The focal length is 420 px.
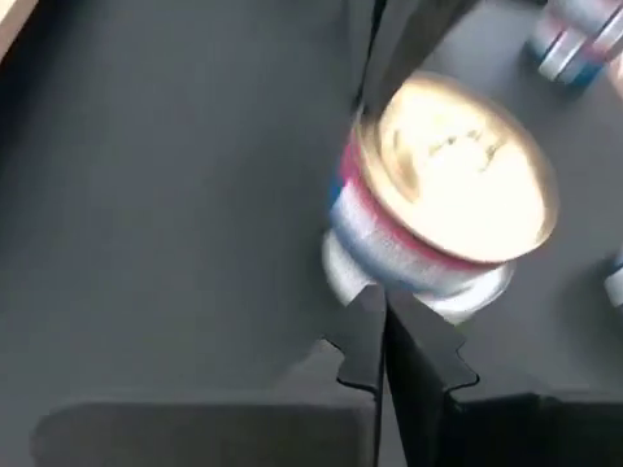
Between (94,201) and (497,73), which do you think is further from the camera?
(497,73)

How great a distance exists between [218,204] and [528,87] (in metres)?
0.306

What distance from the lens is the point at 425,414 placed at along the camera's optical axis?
0.230ft

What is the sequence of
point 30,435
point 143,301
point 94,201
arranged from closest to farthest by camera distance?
point 30,435 < point 143,301 < point 94,201

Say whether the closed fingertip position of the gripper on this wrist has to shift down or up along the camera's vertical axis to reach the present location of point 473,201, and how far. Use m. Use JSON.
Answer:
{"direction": "up", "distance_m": 0.032}

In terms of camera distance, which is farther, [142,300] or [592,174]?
[592,174]

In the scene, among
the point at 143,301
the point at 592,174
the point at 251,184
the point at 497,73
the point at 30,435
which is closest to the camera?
the point at 30,435

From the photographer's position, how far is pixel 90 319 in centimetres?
17.3

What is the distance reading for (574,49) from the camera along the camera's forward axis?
36.4 cm

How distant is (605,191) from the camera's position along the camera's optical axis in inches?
11.77

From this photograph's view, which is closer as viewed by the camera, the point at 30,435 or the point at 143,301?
the point at 30,435

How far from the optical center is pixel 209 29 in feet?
1.004

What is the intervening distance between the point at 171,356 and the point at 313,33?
10.65 inches

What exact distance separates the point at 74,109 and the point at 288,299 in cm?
15.7

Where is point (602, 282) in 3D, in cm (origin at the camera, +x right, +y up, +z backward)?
(18.0, -3.0, -24.4)

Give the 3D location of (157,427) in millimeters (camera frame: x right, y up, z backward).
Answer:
(-13, -16, -35)

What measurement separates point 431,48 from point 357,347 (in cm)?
13.5

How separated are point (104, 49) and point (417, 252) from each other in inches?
9.49

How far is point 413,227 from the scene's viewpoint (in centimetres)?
13.2

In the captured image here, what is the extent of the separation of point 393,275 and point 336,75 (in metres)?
0.207

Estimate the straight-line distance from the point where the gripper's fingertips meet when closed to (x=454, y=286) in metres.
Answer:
0.053

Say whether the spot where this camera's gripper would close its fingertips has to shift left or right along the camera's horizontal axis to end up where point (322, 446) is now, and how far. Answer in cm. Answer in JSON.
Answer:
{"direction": "left", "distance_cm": 1.8}

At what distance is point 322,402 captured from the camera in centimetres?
3.4

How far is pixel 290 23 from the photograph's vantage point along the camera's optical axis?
334mm

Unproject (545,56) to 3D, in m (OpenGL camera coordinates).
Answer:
(0.223, 0.168, -0.383)

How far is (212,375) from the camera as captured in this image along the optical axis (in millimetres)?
169

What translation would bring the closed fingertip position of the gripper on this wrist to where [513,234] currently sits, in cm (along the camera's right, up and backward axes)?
(5.5, 2.0, -3.9)
